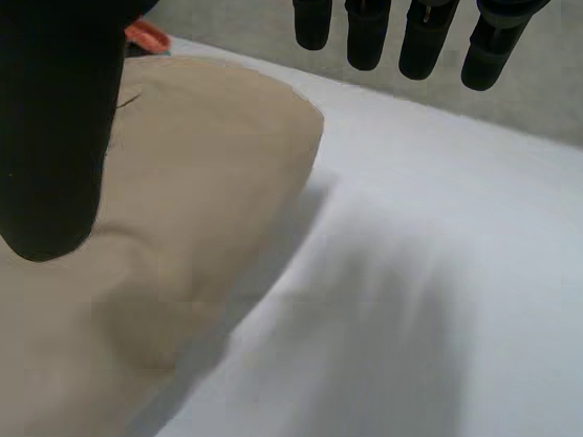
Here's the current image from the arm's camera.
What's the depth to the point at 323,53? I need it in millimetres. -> 678 millimetres
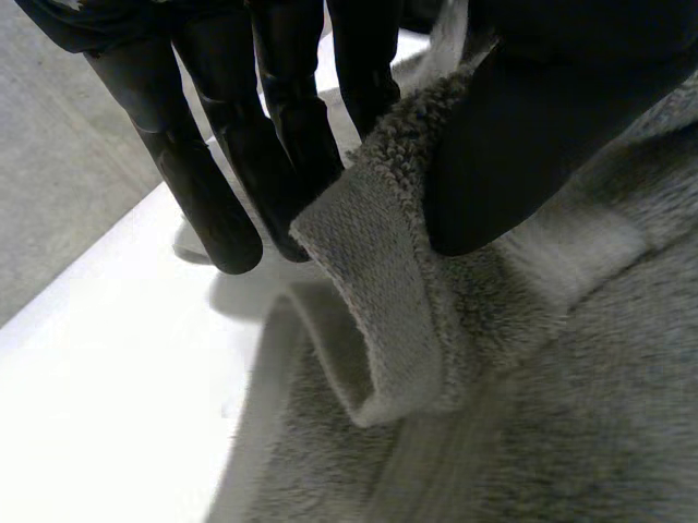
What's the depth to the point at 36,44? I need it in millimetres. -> 538 millimetres
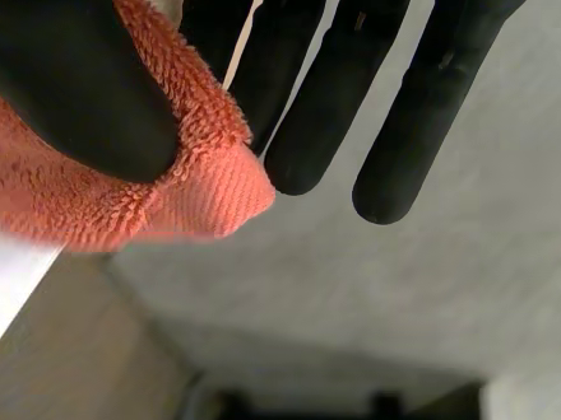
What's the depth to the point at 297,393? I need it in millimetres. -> 1389 millimetres
